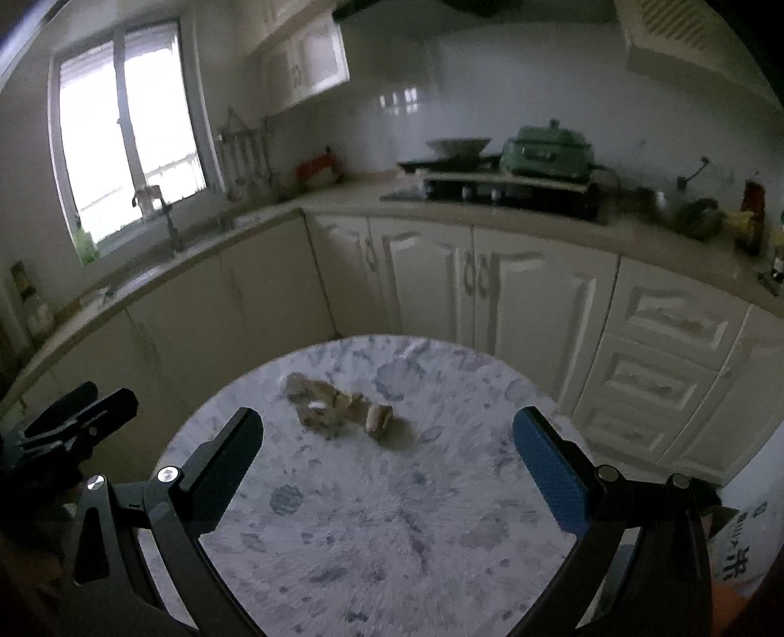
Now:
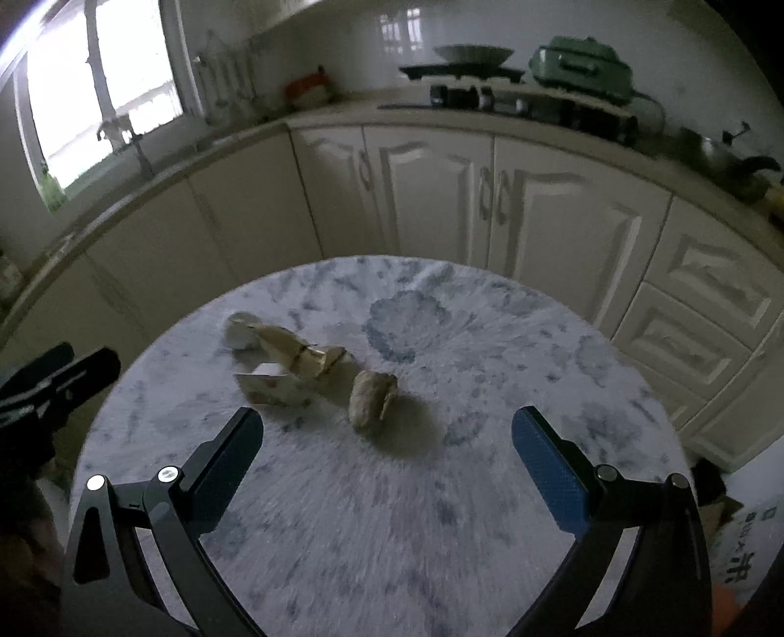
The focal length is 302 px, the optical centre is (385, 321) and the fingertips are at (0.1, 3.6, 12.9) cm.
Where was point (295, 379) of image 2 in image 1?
[334, 410]
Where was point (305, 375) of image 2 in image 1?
[339, 408]
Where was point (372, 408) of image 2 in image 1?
[378, 422]
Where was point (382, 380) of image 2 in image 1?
[384, 408]
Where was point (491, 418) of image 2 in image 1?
[446, 429]
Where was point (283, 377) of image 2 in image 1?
[327, 409]
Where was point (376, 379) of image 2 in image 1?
[380, 407]
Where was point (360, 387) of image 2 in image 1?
[372, 412]
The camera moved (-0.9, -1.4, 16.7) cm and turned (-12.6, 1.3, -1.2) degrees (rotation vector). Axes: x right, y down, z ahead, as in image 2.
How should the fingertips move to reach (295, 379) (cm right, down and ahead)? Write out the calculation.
Match in image 1: (334, 410)
Lens distortion: too large to triangulate
Estimated depth ≈ 20.9 cm
Right of the camera ≈ -6.5 cm
Down from the camera ≈ 4.2 cm
Offset = (right, down, depth) - fingertips = (-6.5, 4.2, 20.9) - (0.1, 3.6, 12.9) = (-6.6, 0.6, 8.0) cm
Between the fingers? no
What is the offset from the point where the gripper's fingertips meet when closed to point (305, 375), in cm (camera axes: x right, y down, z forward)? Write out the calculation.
Match in image 1: (339, 408)
Lens distortion: too large to triangulate
Estimated depth ≈ 20.9 cm
Right of the camera ≈ -5.7 cm
Down from the camera ≈ 3.9 cm
Offset = (right, down, depth) - fingertips = (-5.7, 3.9, 20.9) - (0.1, 3.6, 12.9) = (-5.8, 0.3, 8.0) cm
Between the fingers? no
